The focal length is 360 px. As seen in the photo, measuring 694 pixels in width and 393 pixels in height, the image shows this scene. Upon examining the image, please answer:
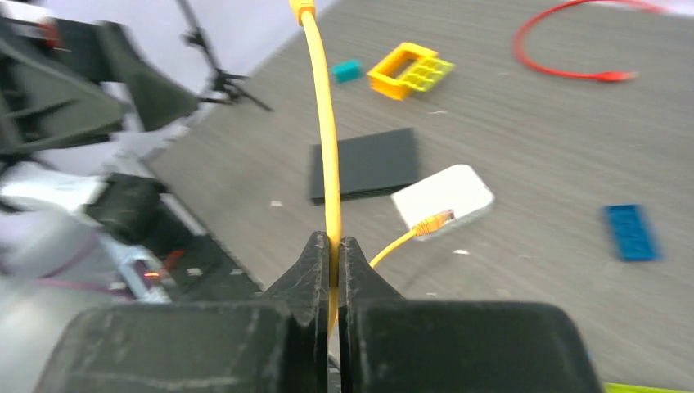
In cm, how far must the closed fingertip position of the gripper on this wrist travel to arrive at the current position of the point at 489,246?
32.2

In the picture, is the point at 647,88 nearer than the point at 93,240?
Yes

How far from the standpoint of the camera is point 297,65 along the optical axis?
71.4 centimetres

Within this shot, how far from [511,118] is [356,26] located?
0.40 m

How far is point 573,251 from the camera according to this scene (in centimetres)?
38.9

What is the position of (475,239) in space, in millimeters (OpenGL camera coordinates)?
(159, -46, -426)

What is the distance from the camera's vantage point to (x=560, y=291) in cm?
37.0

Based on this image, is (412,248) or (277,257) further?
(277,257)

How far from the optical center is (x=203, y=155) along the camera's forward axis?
0.64 metres

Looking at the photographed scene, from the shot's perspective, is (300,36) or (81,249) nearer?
(81,249)

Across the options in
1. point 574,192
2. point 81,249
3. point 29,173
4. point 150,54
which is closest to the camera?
point 574,192

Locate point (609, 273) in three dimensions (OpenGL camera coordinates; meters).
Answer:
(0.280, -0.076, -0.368)

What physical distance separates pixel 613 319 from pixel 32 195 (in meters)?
0.69

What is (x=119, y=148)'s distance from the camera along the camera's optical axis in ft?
2.37

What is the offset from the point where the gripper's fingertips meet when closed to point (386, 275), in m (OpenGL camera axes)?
(0.056, -0.072, -0.281)

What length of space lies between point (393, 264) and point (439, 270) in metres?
0.06

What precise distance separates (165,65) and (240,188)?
0.34 m

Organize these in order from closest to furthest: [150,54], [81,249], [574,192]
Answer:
[574,192] < [81,249] < [150,54]

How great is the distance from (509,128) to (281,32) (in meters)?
0.57

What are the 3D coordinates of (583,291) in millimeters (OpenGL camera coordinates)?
(251, -94, -365)

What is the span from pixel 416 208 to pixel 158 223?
35.0 centimetres

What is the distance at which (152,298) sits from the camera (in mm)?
496

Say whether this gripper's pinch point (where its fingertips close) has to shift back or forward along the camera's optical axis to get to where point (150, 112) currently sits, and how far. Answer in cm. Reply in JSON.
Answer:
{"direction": "forward", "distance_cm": 16.0}

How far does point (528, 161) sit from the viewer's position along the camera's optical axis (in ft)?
1.52

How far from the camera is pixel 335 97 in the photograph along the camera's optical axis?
2.078 feet

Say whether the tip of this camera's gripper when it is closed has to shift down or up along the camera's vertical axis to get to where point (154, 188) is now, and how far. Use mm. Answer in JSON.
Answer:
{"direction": "up", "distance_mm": 34}

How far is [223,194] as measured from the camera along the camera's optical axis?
1.887 feet
